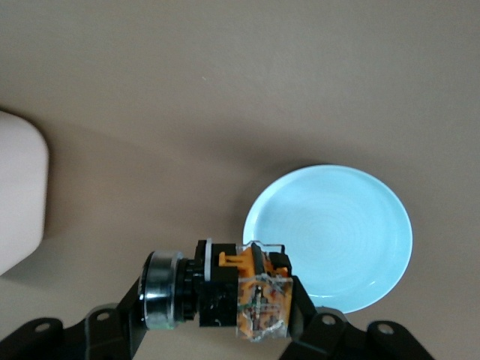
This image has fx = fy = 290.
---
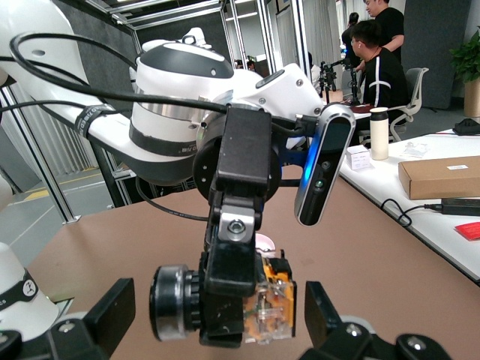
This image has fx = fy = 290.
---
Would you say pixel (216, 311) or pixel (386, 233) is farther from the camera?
pixel (386, 233)
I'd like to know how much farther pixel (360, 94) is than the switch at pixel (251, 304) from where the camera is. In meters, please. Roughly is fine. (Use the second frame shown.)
2.30
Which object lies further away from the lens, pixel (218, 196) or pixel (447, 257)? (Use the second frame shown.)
pixel (447, 257)
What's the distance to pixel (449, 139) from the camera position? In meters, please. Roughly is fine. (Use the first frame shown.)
0.30
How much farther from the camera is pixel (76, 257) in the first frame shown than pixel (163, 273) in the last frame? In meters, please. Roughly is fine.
0.23
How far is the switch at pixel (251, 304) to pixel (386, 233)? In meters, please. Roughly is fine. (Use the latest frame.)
0.72
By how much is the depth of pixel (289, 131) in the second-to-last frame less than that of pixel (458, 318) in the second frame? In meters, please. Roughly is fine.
0.21
